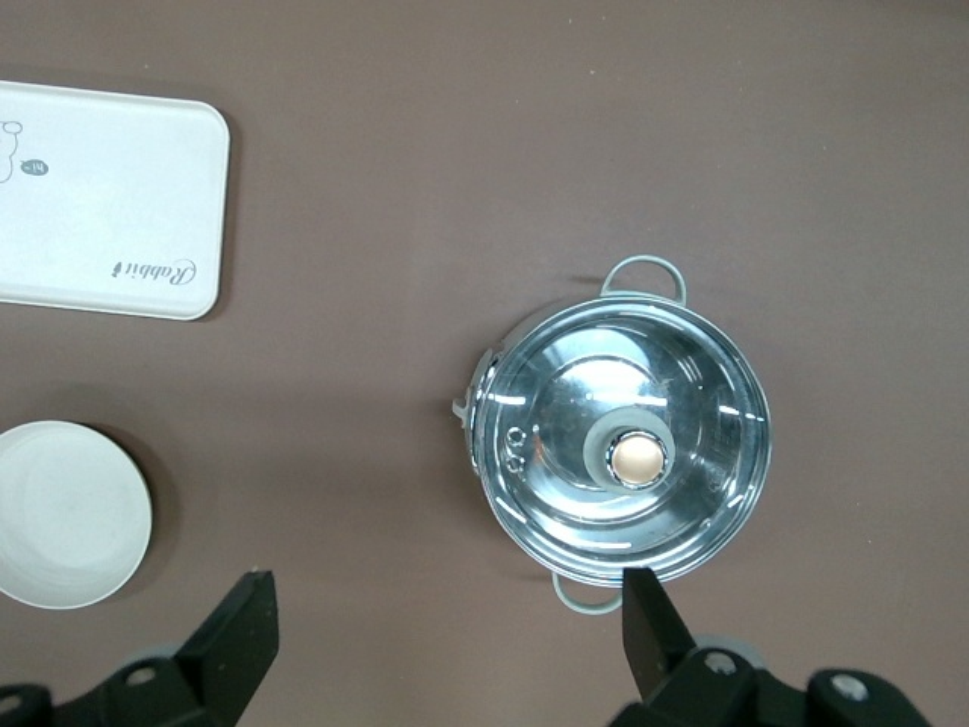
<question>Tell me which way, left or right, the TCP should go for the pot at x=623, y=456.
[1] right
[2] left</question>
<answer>[1] right</answer>
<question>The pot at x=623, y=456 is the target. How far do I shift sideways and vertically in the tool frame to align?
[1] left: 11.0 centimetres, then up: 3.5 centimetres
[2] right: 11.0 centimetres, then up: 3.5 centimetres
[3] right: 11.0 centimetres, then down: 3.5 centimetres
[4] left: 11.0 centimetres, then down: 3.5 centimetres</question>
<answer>[3] right: 11.0 centimetres, then down: 3.5 centimetres</answer>
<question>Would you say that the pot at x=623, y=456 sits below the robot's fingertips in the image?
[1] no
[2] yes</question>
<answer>[1] no</answer>
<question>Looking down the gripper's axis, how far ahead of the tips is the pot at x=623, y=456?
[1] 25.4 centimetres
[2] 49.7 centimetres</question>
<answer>[1] 25.4 centimetres</answer>
